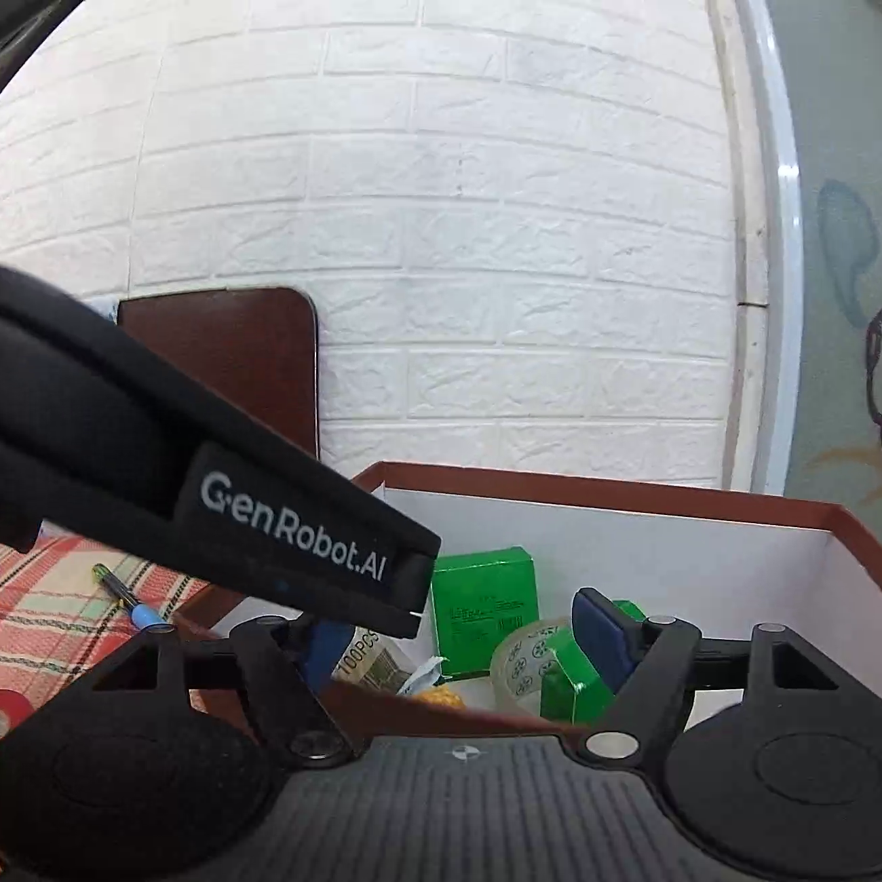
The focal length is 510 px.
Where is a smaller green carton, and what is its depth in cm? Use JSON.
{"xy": [485, 592], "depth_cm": 27.4}
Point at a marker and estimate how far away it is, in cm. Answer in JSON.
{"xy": [100, 574], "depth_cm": 32.9}
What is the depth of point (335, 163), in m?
0.422
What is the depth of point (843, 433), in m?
0.594
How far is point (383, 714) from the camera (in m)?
0.112
